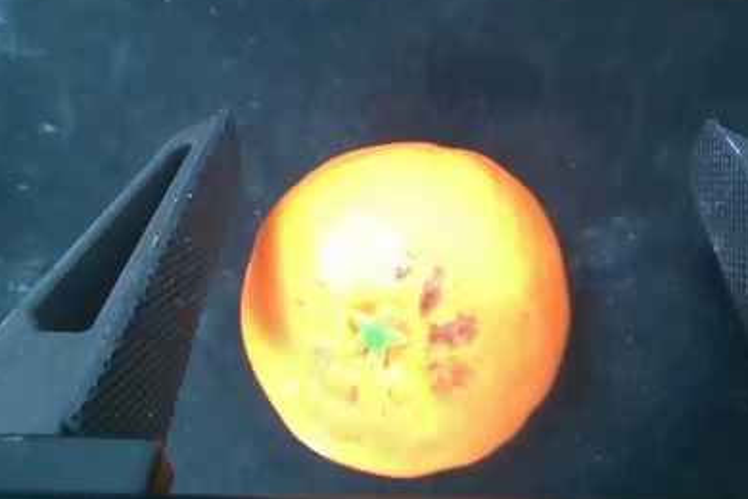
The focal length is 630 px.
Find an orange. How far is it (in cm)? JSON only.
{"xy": [407, 306], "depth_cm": 11.0}
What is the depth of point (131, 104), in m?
0.183
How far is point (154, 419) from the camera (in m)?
0.089
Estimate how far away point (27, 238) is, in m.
0.185
